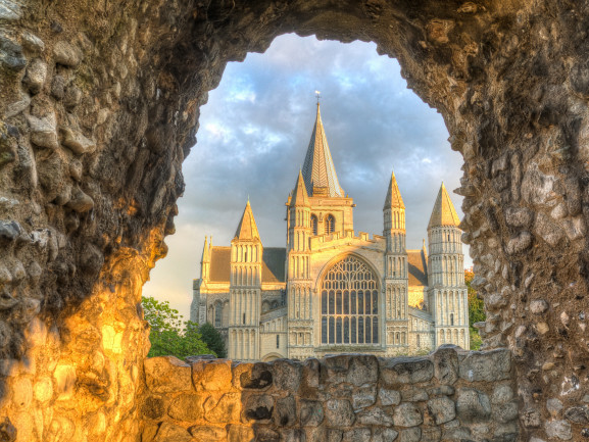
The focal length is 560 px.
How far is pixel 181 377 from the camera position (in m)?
3.88

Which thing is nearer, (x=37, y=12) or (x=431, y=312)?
(x=37, y=12)

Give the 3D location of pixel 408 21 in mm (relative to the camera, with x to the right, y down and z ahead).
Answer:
(809, -1408, 3932)

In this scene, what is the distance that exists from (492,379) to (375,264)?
136 feet

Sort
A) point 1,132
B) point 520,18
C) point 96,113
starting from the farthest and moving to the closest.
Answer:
point 520,18, point 96,113, point 1,132

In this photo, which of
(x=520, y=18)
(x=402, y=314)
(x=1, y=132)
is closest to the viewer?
(x=1, y=132)

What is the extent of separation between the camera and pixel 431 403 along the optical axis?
3.74 meters

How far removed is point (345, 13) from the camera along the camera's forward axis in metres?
4.32

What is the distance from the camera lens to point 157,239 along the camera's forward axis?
410 cm

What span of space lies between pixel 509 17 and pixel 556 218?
1230 millimetres

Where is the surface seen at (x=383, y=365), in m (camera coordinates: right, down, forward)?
(0.61, 1.00, 3.83)

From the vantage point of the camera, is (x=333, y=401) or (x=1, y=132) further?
(x=333, y=401)

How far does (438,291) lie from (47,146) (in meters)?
45.3

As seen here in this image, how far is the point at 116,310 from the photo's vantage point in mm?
3429

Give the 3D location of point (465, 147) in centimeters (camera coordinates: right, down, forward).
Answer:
(128, -55, 414)

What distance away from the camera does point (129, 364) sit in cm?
358

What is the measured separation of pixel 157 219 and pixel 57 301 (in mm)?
1443

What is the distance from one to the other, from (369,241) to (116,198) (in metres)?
42.9

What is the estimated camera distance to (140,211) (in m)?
3.55

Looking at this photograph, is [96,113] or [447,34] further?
[447,34]

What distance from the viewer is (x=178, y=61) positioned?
352cm

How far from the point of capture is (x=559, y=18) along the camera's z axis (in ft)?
9.71

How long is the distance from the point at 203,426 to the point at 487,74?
9.99 ft
